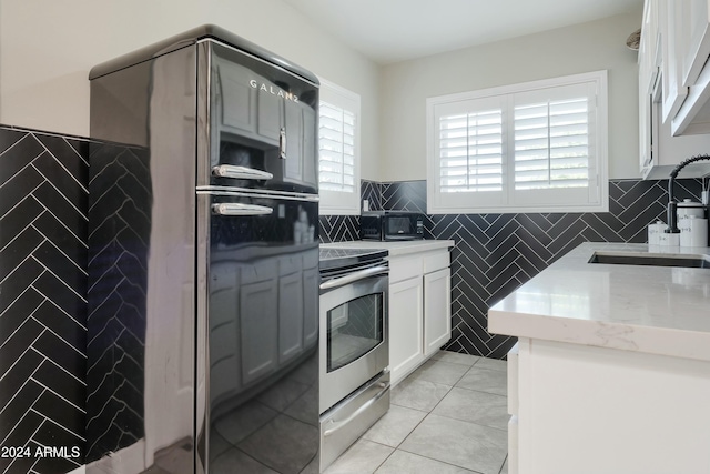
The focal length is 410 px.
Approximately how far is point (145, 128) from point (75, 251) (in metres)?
0.57

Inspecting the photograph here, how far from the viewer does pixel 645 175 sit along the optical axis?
2.68 meters

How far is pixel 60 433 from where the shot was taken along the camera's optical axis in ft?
4.92

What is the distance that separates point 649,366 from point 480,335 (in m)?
2.88

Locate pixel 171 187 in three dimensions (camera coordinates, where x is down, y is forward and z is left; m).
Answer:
(-0.16, 1.31, 0.59)

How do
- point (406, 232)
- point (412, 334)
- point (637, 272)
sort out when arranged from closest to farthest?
point (637, 272) < point (412, 334) < point (406, 232)

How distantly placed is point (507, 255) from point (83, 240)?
9.38ft

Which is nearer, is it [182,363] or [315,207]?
[182,363]

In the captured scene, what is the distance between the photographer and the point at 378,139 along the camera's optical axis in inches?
151

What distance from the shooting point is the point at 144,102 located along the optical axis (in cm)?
139

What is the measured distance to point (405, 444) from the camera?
209 centimetres

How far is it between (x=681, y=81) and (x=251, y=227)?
4.09ft

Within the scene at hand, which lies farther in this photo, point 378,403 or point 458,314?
point 458,314

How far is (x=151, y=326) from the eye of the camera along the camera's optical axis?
1363mm

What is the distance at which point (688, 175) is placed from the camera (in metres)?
2.66

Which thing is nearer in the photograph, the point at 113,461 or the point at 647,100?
the point at 113,461

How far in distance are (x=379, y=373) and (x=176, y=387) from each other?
1.29 metres

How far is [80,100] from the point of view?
1571 millimetres

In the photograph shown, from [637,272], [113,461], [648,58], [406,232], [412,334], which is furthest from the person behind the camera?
[406,232]

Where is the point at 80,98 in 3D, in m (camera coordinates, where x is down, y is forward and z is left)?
(-0.54, 1.57, 1.06)

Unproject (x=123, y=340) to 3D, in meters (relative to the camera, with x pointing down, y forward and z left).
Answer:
(0.37, 1.44, 0.82)

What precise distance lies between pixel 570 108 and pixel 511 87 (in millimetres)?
477

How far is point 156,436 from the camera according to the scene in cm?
136
